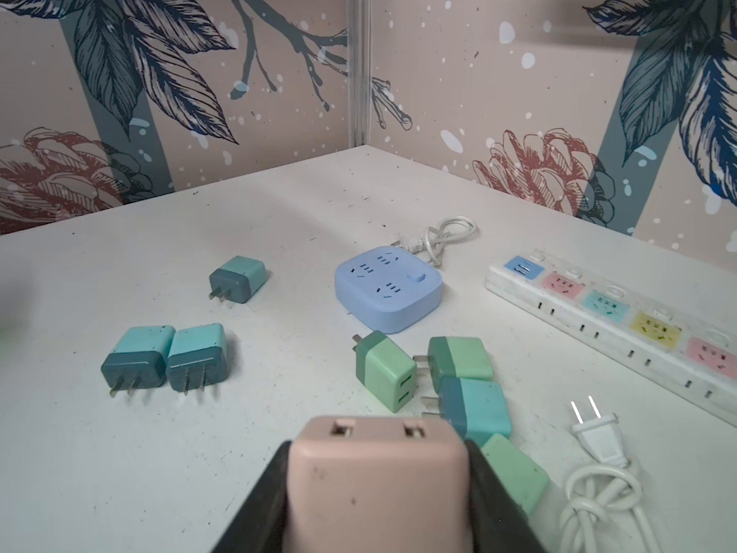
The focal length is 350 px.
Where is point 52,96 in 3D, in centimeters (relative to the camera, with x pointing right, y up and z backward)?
(-46.8, 25.1, -51.9)

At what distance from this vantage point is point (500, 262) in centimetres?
39.8

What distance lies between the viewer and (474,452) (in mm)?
87

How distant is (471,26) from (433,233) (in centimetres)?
40.2

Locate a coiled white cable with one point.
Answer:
[598, 490]

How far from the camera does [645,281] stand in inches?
16.68

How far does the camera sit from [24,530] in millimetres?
220

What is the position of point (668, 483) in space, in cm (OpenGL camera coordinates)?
(20.5, -13.1, -23.9)

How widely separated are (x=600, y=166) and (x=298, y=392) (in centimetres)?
56.5

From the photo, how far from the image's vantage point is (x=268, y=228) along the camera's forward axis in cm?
51.5

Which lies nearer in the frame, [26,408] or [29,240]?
[26,408]

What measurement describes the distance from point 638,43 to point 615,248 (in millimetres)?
271

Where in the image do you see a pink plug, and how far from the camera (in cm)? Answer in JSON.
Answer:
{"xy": [378, 485], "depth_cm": 7.5}

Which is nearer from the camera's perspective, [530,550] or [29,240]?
[530,550]

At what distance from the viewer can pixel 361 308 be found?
349 millimetres

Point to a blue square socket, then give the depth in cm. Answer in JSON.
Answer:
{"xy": [388, 288], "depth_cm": 35.5}

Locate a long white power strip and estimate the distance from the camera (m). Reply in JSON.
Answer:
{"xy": [663, 323], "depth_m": 0.318}

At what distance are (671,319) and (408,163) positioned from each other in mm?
551

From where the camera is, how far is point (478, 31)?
61.4cm

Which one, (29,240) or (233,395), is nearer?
(233,395)

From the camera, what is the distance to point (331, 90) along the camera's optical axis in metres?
0.817
